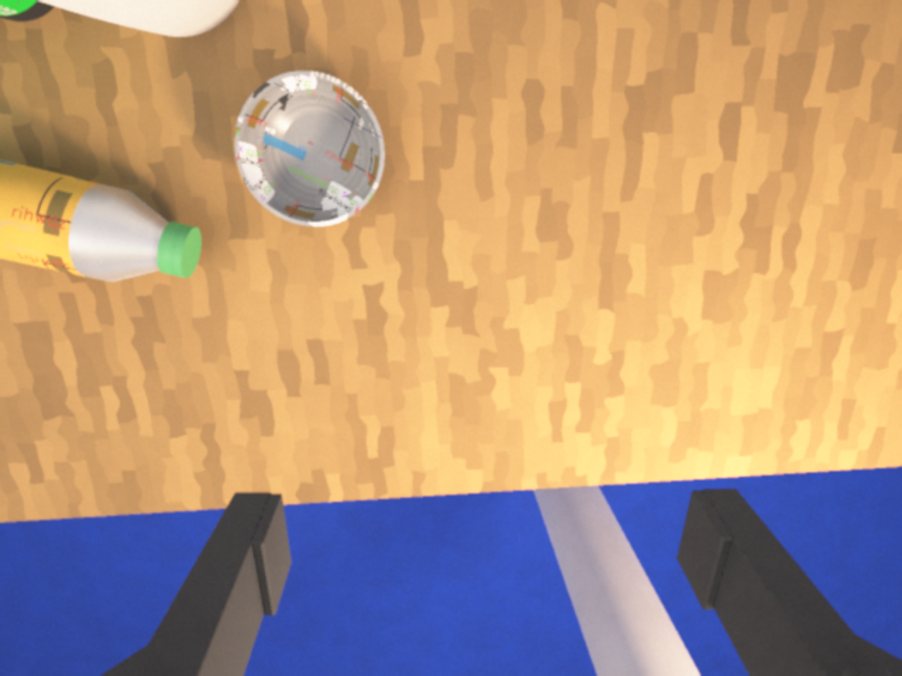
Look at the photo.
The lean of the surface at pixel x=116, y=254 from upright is 60°.
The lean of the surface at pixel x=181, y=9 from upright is 4°.
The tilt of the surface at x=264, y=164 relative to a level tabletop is 47°.
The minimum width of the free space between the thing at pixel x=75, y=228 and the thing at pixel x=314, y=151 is 3.9 cm.
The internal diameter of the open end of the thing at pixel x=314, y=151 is 7.7 cm.
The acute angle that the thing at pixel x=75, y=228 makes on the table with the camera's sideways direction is 14°.
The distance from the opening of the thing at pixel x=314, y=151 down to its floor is 2.5 cm.
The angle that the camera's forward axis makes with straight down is 19°.
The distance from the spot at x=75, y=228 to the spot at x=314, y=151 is 13.3 cm.
